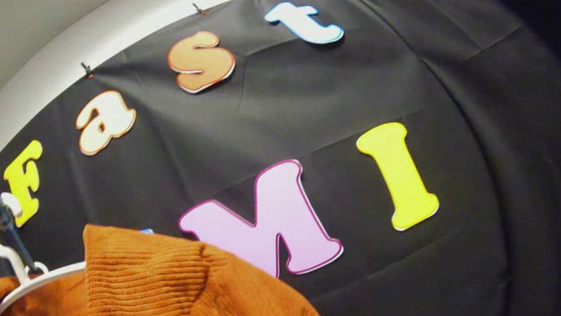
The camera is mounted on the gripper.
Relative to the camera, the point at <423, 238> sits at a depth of 0.619 m.
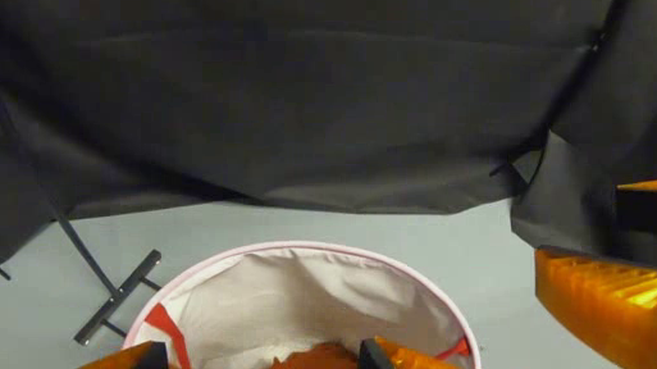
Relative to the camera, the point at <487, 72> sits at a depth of 0.783 m.
